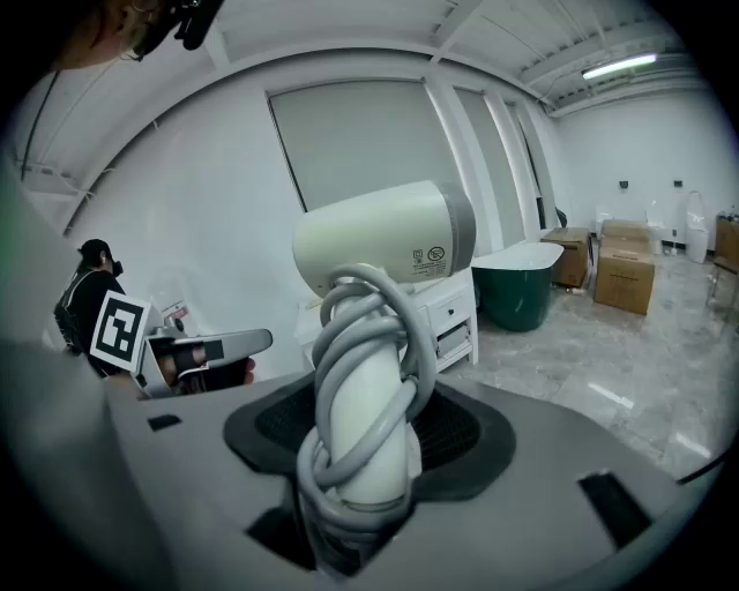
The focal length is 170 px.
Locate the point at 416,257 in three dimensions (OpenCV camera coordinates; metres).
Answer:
(0.030, -0.021, 0.110)

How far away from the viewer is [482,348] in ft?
4.038

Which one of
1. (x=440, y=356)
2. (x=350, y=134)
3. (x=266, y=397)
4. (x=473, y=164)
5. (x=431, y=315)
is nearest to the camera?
(x=266, y=397)

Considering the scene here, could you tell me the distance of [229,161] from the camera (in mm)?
814

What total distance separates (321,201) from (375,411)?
1.395 m

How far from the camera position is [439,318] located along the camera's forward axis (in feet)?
2.971

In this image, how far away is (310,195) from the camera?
1.175 meters

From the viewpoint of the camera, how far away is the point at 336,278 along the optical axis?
0.368ft

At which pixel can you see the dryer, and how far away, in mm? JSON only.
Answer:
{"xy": [381, 242], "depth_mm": 110}

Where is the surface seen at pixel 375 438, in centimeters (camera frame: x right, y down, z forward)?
(0.2, 6.4, 6.2)

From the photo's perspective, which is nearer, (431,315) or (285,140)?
(431,315)

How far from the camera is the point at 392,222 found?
0.355 ft

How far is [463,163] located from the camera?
4.643ft

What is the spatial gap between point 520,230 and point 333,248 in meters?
2.890

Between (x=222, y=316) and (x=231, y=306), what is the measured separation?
12.0cm

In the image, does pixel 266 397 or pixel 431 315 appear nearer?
pixel 266 397

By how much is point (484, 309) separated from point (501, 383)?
65.3 cm

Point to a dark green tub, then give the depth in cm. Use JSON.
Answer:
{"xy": [525, 283], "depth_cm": 91.5}

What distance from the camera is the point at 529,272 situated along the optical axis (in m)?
0.857
